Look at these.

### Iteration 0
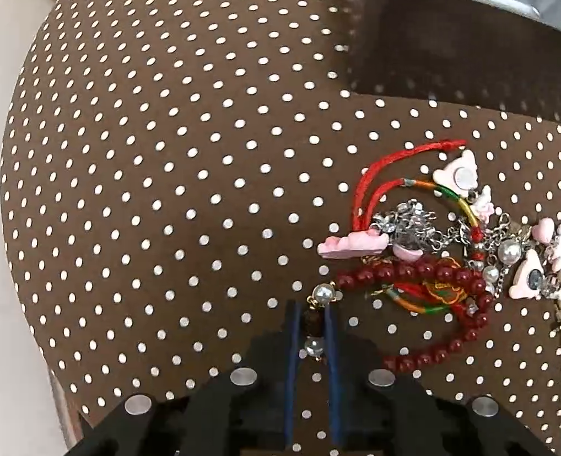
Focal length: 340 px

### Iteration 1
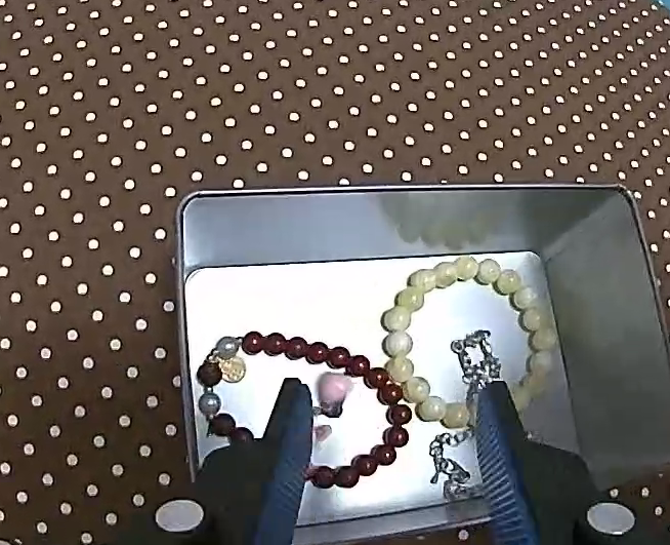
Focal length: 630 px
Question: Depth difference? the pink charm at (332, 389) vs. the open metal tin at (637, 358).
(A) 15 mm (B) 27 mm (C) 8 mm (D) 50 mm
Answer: (B)

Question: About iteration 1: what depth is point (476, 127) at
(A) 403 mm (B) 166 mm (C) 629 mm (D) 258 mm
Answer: (D)

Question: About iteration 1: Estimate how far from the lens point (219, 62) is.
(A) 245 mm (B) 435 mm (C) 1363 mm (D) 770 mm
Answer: (A)

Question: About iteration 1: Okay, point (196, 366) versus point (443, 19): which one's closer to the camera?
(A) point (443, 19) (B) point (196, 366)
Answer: (B)

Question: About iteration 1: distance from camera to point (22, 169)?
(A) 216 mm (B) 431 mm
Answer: (A)

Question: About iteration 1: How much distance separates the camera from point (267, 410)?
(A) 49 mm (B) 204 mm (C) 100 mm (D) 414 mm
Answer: (B)

